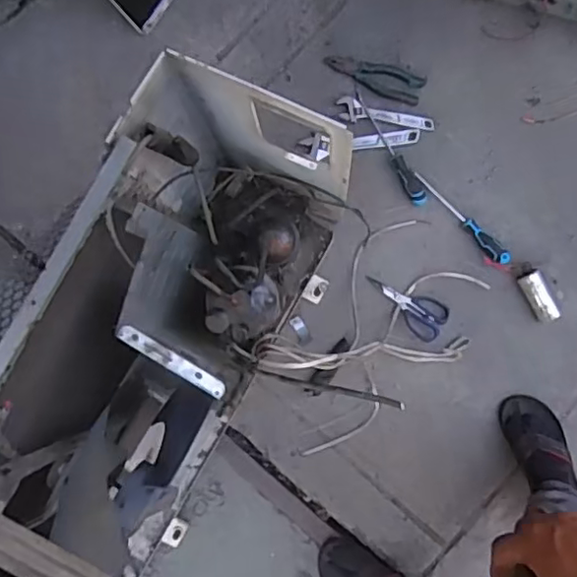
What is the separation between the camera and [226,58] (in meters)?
1.234

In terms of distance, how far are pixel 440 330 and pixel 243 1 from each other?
2.571ft

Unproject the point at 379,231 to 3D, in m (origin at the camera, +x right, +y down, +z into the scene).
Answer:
(0.180, -0.111, 1.184)

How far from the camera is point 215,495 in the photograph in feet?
3.975

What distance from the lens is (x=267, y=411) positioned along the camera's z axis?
3.906 feet

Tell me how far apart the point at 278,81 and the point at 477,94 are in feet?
1.298

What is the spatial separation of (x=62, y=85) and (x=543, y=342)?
43.15 inches

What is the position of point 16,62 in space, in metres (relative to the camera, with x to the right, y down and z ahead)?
(-0.557, -0.465, 1.271)

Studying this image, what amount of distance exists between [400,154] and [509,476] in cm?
66.1

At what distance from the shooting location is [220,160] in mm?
1063

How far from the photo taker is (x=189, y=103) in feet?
2.769

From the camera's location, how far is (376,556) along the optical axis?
1168 mm

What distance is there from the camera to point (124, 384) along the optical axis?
1184mm

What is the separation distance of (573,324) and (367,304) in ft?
1.336

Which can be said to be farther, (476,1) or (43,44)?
(43,44)

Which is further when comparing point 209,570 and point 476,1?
point 209,570

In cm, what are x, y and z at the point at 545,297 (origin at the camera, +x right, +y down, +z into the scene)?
(49.5, 1.8, 114.4)

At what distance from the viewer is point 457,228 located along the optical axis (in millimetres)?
1173

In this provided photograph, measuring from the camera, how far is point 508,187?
3.909 ft

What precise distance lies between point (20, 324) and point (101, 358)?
428 millimetres
